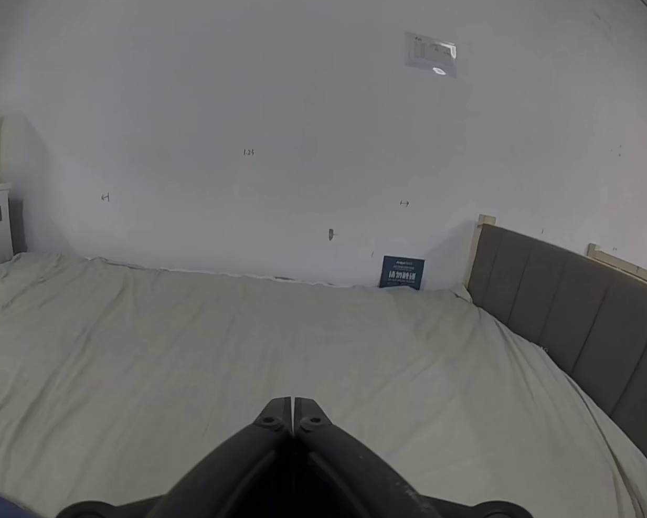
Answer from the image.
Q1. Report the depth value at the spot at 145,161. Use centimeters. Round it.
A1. Roughly 102 centimeters

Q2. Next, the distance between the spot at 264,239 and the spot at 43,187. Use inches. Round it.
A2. Roughly 46 inches

